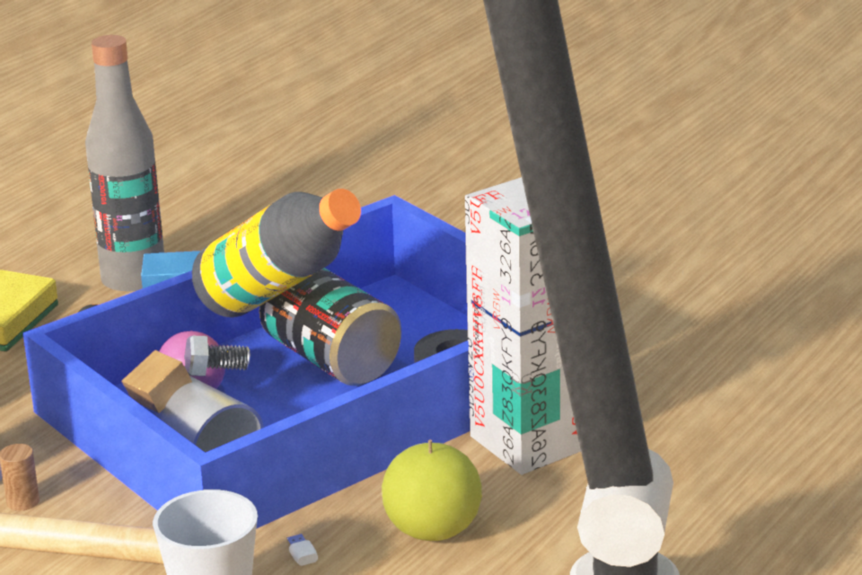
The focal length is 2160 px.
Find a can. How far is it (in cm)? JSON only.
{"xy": [335, 327], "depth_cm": 176.0}
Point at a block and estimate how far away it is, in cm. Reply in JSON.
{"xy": [156, 381], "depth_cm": 166.7}
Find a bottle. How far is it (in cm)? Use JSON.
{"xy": [273, 251], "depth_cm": 170.5}
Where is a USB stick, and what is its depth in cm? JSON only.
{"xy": [302, 550], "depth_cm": 158.3}
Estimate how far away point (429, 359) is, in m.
1.689
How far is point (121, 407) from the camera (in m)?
1.641
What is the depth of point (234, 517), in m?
1.532
